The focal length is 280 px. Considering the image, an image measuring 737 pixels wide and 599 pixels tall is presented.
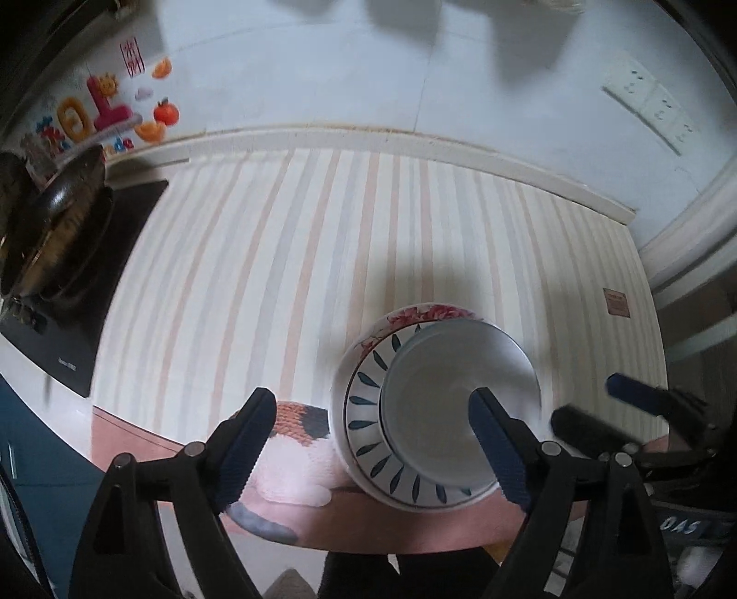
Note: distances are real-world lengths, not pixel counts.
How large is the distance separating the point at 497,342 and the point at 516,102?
37.5 cm

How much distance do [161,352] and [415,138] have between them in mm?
482

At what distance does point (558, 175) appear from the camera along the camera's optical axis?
0.396 metres

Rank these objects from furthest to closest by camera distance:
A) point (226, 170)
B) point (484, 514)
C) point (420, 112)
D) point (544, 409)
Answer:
point (226, 170)
point (420, 112)
point (544, 409)
point (484, 514)

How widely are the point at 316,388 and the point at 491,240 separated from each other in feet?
1.010

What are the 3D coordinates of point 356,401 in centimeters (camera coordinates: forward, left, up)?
(24.1, 1.3, -7.7)

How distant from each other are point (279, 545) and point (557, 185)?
703 millimetres

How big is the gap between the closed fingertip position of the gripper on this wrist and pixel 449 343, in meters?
0.083

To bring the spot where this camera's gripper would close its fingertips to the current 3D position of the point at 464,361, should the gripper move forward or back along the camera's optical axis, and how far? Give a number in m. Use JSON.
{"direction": "forward", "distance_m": 0.064}

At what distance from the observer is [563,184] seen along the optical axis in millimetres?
404

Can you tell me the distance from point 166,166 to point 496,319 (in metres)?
0.650

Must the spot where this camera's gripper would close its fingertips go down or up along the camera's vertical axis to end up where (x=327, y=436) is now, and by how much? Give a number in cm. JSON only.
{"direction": "down", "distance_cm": 8.9}

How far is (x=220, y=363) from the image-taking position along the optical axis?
28.3 cm

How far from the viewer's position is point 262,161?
1.302 feet

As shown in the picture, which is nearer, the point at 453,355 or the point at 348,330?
the point at 453,355

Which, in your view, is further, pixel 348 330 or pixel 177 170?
pixel 177 170

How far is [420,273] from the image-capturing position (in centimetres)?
34.0

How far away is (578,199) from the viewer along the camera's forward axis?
1.386ft

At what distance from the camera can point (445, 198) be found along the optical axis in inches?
15.36

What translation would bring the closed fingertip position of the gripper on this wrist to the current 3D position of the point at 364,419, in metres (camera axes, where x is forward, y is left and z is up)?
(0.111, 0.005, -0.059)

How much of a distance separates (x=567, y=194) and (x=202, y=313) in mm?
654

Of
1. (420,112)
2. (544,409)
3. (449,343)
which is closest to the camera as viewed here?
(449,343)

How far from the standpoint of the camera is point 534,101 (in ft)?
0.906

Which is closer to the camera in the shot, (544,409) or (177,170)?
(544,409)

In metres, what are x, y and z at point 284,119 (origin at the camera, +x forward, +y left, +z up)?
(0.364, 0.142, 0.322)

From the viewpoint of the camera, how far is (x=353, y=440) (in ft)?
0.752

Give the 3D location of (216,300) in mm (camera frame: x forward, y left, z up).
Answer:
(309, 191, 18)
